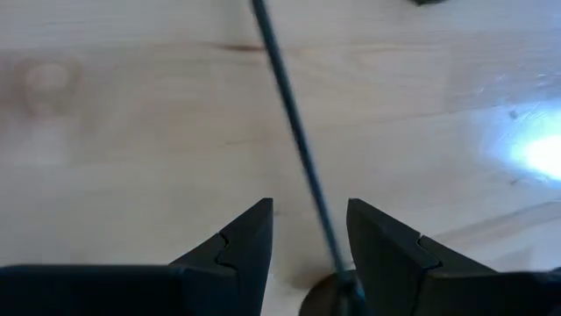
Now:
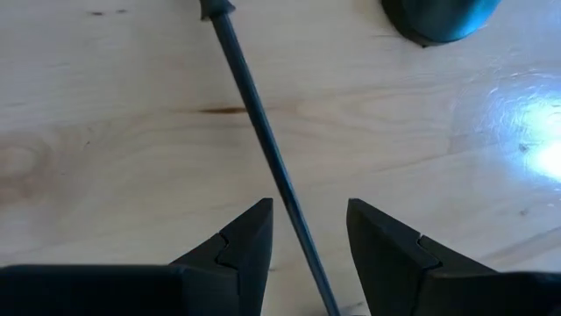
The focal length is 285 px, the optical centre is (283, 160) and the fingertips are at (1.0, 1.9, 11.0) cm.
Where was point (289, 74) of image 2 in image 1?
[300, 19]
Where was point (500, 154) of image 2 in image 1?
[492, 119]
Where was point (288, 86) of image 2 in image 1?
[299, 30]
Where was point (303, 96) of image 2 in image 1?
[313, 42]
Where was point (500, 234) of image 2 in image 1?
[493, 202]
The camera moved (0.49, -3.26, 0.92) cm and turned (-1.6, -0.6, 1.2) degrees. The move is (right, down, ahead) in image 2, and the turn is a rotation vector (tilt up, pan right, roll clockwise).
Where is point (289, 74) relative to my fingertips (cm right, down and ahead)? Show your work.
In image 1: (300, 19)
Lens distortion: small
Corrected for the turn = (300, 19) rotated by (1.6, 0.6, -1.2) degrees = (300, 8)
Shift in y = 8 - 74 = -66 px
Pixels from centre = 8 - 160 = -152 px
Depth = (focal length * move down - pixels from centre * move ahead) / shift = (285 * (-3.26) - (-152) * 0.92) / (-66) = (-929.1 - (-139.84)) / (-66) = -789.26 / (-66) = 12.0 cm
Right of the camera = (x - centre x) * depth / focal length = (289 - 283) * 12.0 / 285 = 0.3 cm
Down from the camera = (y - centre y) * depth / focal length = (74 - 160) * 12.0 / 285 = -3.6 cm
From the fingertips = (right, down, depth) - fingertips = (0.3, -3.6, 12.0) - (1.0, 1.9, 11.0) = (-0.7, -5.5, 1.0) cm
Between the fingers? no
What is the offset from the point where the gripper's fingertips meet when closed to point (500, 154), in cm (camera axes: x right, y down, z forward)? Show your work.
In image 1: (492, 119)
Lens distortion: small
Corrected for the turn = (492, 119) rotated by (1.6, 0.6, -1.2) degrees = (497, 106)
Shift in y = 106 - 154 = -48 px
Pixels from centre = 106 - 160 = -54 px
Depth = (focal length * move down - pixels from centre * move ahead) / shift = (285 * (-3.26) - (-54) * 0.92) / (-48) = (-929.1 - (-49.68)) / (-48) = -879.42 / (-48) = 18.3 cm
Right of the camera ~ 14.1 cm
Down from the camera ~ -0.4 cm
From the fingertips = (right, down, depth) - fingertips = (14.1, -0.4, 18.3) - (1.0, 1.9, 11.0) = (13.1, -2.3, 7.3) cm
Between the fingers? no
